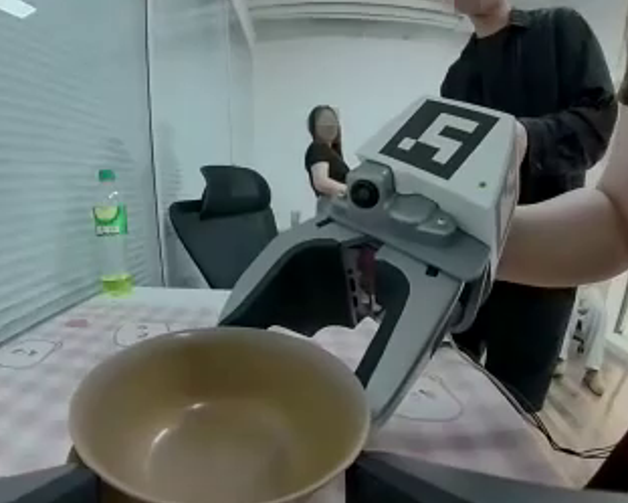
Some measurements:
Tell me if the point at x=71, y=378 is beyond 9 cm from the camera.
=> yep
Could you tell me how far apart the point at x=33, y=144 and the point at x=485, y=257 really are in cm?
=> approx. 59.3 cm
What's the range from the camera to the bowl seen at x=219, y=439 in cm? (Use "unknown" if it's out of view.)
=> approx. 10.3 cm
